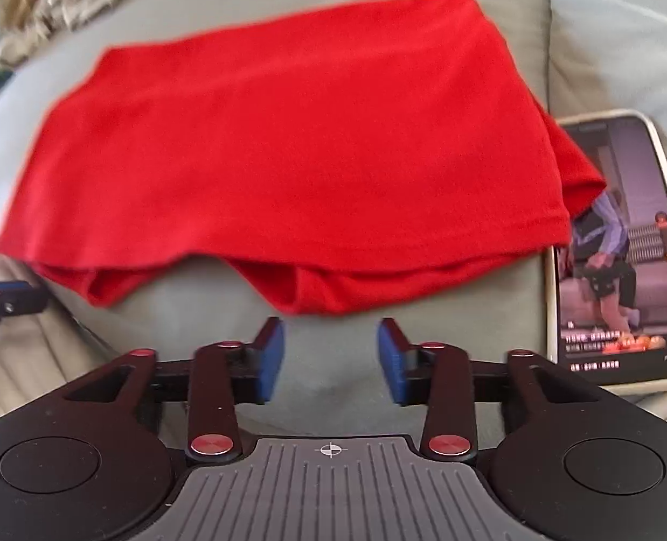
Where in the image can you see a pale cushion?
(650, 16)

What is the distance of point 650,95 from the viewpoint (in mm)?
182

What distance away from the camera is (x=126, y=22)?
1.355ft

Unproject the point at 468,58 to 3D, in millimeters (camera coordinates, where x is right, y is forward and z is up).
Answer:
(90, 229, 139)

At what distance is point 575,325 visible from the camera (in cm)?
17.6

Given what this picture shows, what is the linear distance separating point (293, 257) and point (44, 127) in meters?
0.292

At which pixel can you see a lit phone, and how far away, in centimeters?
[623, 248], 17.3 centimeters

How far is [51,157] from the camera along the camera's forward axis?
0.925 ft

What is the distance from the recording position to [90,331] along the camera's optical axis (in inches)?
9.70

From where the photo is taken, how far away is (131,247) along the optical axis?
236 millimetres

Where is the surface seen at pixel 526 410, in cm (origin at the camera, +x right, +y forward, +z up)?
(3.7, 6.9, -2.8)

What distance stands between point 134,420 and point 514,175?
7.97 inches

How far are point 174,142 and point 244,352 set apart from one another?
8.68 inches

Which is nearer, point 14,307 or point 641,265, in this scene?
point 641,265

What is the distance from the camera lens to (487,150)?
0.206 m

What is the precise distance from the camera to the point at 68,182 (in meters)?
0.265

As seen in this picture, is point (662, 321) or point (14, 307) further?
point (14, 307)

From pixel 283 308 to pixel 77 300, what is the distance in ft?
0.542

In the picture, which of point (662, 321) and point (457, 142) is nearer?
point (662, 321)
